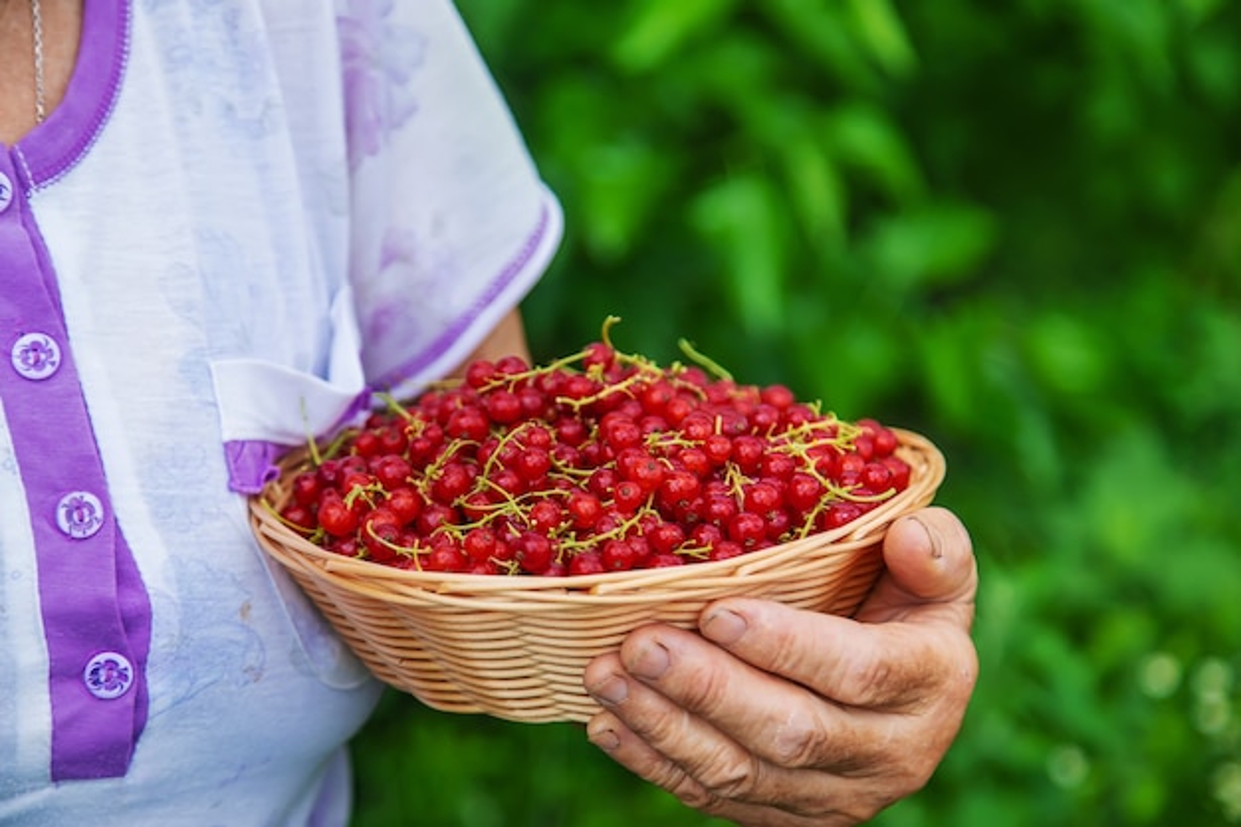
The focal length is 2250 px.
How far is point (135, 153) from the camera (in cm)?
64.8
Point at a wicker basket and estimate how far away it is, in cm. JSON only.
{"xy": [560, 613], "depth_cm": 62.1}
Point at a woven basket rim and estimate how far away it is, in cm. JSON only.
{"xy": [601, 582], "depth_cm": 62.0}
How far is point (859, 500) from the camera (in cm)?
66.9
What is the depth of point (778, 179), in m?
1.030
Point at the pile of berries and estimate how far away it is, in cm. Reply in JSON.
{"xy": [589, 469], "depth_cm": 69.0}
